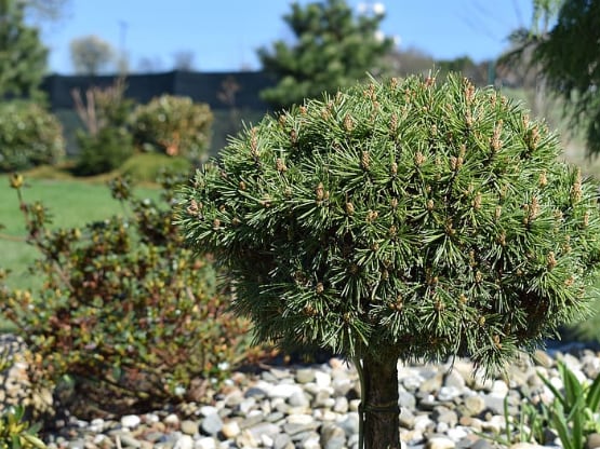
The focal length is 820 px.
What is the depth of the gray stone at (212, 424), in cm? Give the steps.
Endpoints: (200, 424), (223, 424)
Actual size ≈ 10.8 cm
Size in pixels = 223 - 200 = 23 px
Depth = focal length × actual size / size in pixels = 820 × 10.8 / 23 = 385.0 cm
